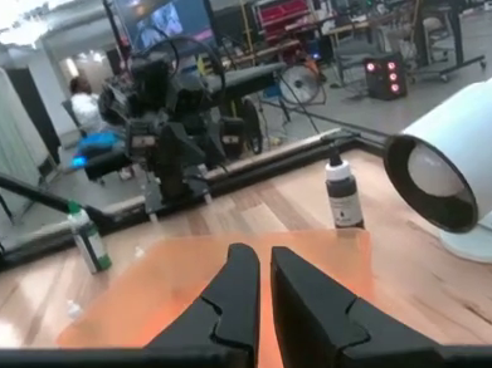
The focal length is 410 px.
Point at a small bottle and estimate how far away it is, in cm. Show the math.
Pixel: (84, 230)
Endpoints: (72, 201), (101, 271)
Size in pixels = √((101 - 72)² + (271 - 201)²) = 76 px
Actual size ≈ 11.7 cm
Distance from the camera = focal length × actual size / size in pixels = 410 × 11.7 / 76 = 63.1 cm
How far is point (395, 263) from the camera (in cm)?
42.8
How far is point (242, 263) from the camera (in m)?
0.094
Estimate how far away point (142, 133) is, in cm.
56.5
